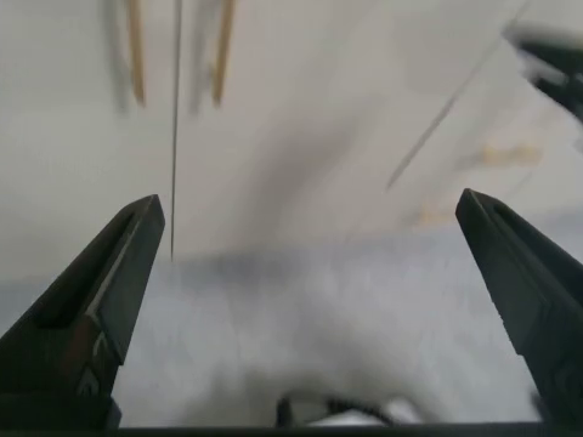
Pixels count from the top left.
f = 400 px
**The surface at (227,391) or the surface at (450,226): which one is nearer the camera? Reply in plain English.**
Of the surface at (227,391) and the surface at (450,226), the shallower in depth is the surface at (227,391).

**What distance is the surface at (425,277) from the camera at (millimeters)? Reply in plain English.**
The distance between the lens and the surface at (425,277) is 1038 mm.

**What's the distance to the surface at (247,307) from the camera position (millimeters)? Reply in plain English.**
Measured from the camera, the surface at (247,307) is 865 mm away.

